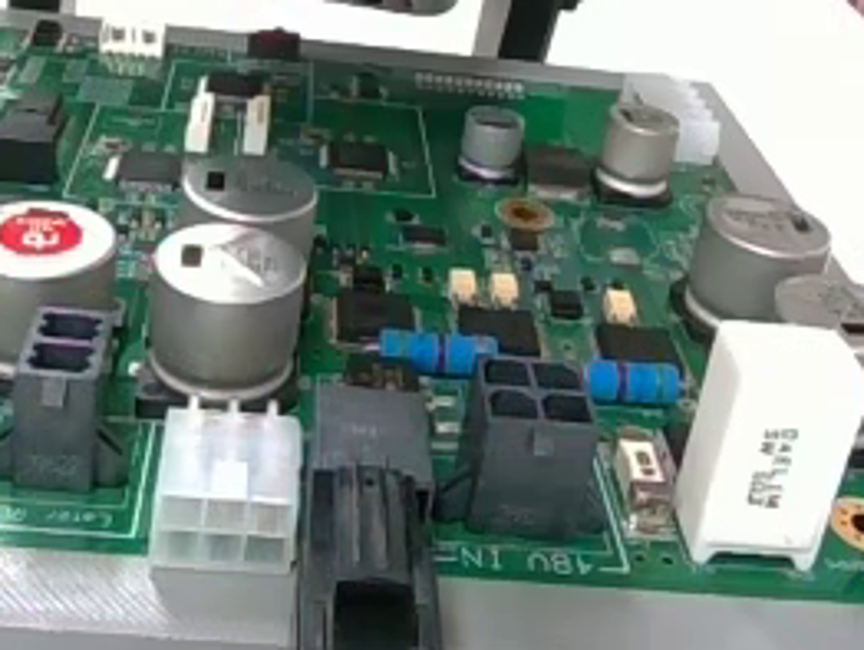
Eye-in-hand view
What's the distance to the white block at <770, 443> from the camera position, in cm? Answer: 12.4 centimetres
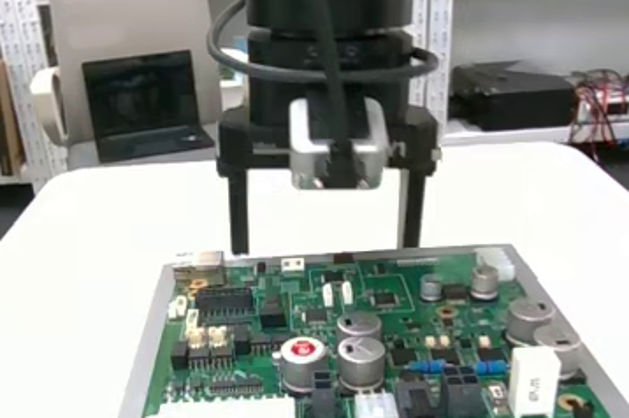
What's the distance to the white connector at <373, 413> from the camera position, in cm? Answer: 25.0 centimetres
